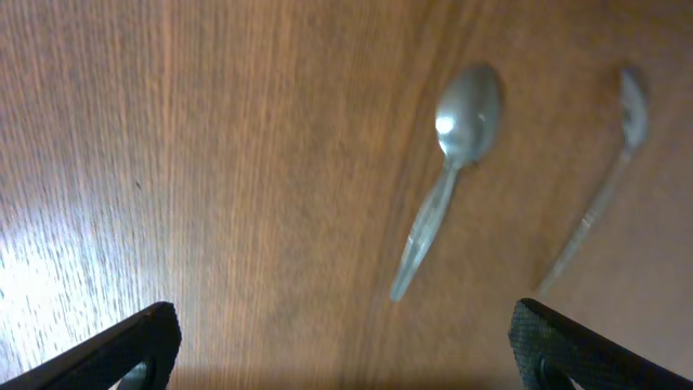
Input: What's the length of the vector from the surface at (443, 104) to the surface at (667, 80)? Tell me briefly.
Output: roughly 122 millimeters
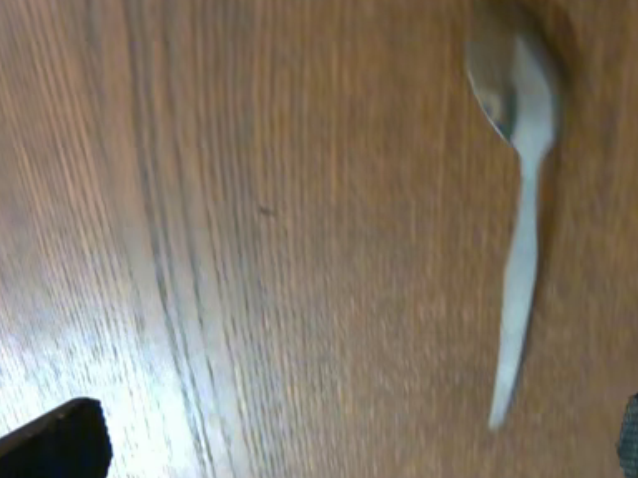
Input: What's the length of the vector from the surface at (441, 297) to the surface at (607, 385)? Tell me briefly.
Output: roughly 65 millimeters
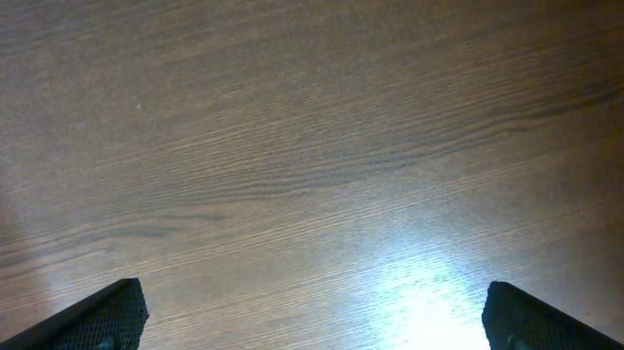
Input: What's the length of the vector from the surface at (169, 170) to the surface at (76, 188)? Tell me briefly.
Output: roughly 78 millimeters
